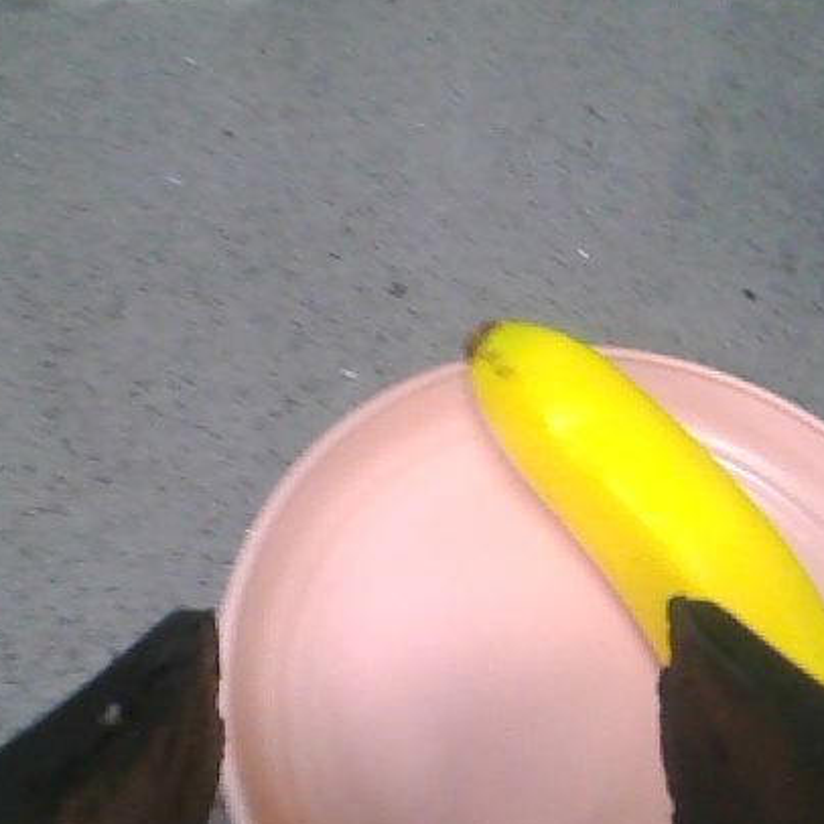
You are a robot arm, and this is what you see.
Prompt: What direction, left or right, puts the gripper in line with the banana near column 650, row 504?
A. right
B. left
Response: A.

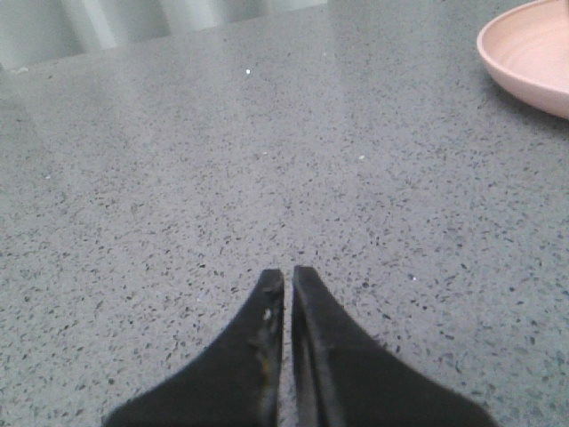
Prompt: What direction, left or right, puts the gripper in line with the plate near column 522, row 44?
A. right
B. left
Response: A.

